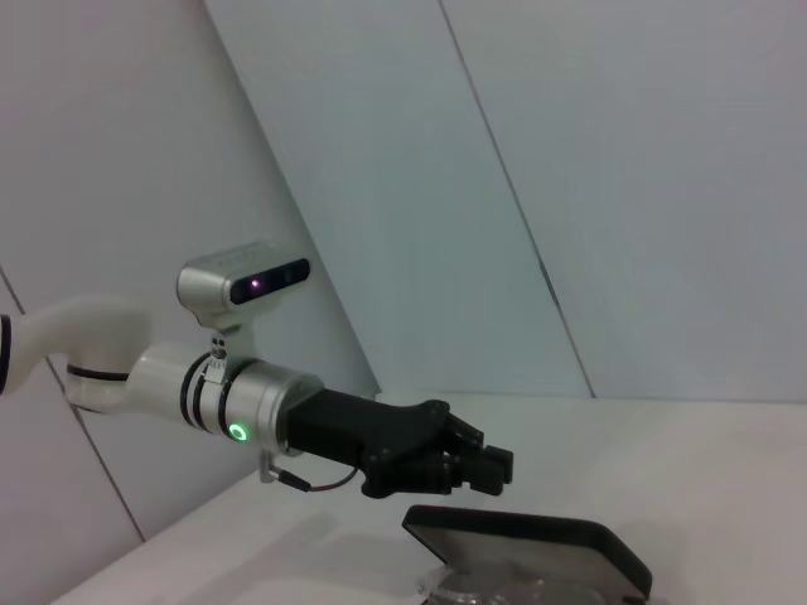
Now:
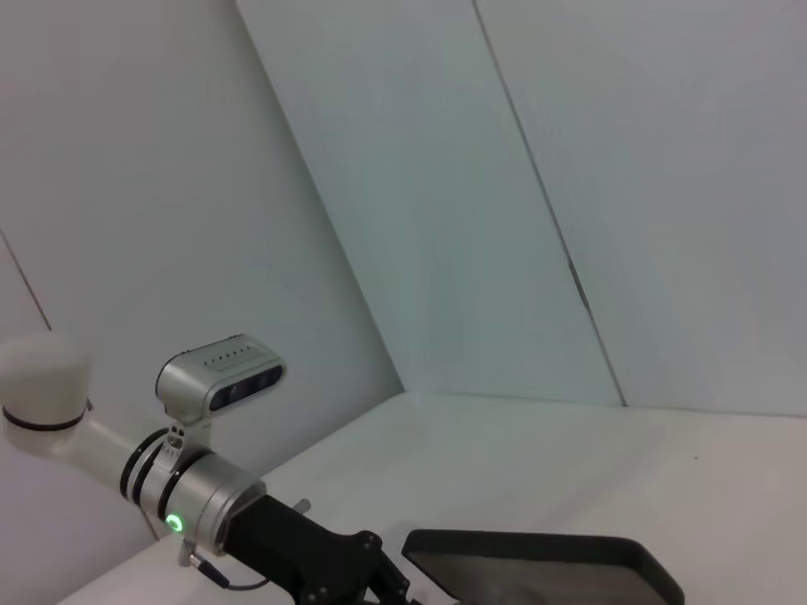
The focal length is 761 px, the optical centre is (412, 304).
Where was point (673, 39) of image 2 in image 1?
[635, 58]
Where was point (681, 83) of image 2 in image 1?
[642, 99]
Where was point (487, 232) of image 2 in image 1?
[462, 236]
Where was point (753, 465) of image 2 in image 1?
[712, 448]
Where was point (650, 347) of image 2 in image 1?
[616, 342]
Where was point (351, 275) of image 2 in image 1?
[327, 279]
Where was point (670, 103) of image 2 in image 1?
[632, 117]
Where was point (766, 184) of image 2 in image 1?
[719, 190]
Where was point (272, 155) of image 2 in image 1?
[250, 164]
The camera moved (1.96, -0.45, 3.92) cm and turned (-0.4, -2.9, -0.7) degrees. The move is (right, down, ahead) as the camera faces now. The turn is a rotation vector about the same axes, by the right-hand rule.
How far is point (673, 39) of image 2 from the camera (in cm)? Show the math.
Match in image 1: (635, 58)
Lens distortion: small
With the camera's turn undone = (635, 58) rotated by (0.4, 2.9, 0.7) degrees = (681, 51)
Disparity in y = 51 - 39 = 12 px
Pixels from centre = 51 - 304 = -253 px
Depth = (focal length * move down - pixels from centre * move ahead) / disparity = (761 * (-0.45) - (-253) * 3.92) / 12 = (-342.45 - (-991.76)) / 12 = 649.31 / 12 = 54.1 cm
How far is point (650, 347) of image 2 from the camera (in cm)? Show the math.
Match in image 1: (616, 342)
Lens distortion: small
With the camera's turn undone = (616, 342) rotated by (0.4, 2.9, 0.7) degrees = (657, 340)
Disparity in x = 657 - 650 = 7 px, too small to triangulate
Depth ~ 69.2 cm
